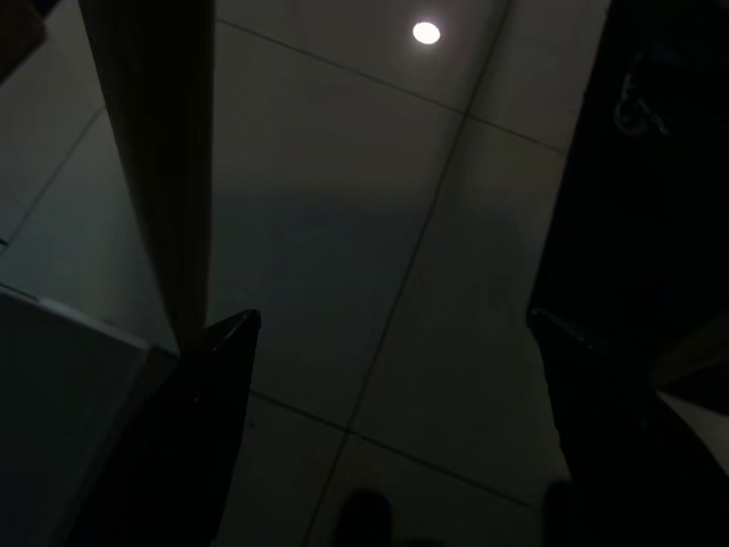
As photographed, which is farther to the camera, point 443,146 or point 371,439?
point 443,146

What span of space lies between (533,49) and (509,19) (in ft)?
0.28

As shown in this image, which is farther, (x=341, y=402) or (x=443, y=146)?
(x=443, y=146)

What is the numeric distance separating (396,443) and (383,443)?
20 millimetres

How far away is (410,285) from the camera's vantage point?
29.65 inches

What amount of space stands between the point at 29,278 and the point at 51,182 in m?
0.17

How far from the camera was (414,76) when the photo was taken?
0.88m

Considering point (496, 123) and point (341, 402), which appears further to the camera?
point (496, 123)

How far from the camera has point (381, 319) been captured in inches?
28.77

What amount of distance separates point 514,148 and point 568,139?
11.2cm

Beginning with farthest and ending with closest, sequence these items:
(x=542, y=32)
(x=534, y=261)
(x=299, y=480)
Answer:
(x=542, y=32)
(x=534, y=261)
(x=299, y=480)

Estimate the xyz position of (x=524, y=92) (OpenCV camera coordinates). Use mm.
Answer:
(315, -356, 889)

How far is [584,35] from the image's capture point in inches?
36.97

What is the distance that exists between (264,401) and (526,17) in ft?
3.00

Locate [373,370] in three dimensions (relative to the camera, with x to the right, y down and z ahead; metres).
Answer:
(0.013, 0.150, 0.705)

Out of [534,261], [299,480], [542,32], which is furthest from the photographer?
[542,32]

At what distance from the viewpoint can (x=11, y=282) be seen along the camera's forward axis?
2.286ft

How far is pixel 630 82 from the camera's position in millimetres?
795

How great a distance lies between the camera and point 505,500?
0.66 metres

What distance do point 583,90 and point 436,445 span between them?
2.419 ft

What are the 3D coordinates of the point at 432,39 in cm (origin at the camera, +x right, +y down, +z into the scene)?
(13.6, -47.2, 90.9)

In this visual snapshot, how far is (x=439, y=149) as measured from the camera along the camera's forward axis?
2.752 feet

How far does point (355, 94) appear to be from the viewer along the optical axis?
860mm
